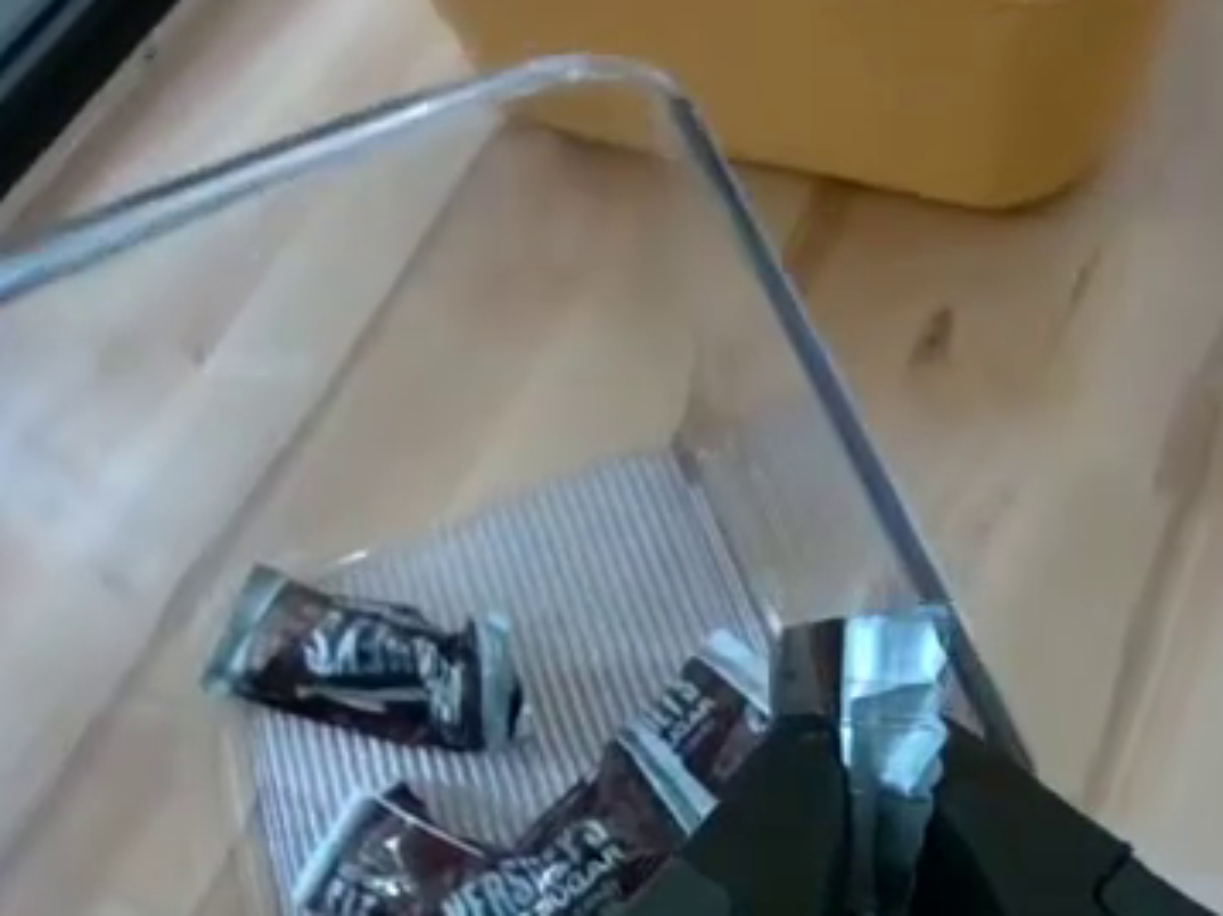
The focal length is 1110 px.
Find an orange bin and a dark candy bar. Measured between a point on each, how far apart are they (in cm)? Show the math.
Orange bin: pixel (879, 76), depth ≈ 24.6 cm
Dark candy bar: pixel (333, 657), depth ≈ 24.0 cm
Offset across the image ≈ 17.6 cm
Depth offset = 24.6 − 24.0 = 0.6 cm
Distance = √(offset across the image² + depth offset²) = √(17.6² + 0.6²) = 17.6 cm
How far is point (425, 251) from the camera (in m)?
0.304
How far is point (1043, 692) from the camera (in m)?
0.238
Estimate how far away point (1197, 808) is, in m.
0.225
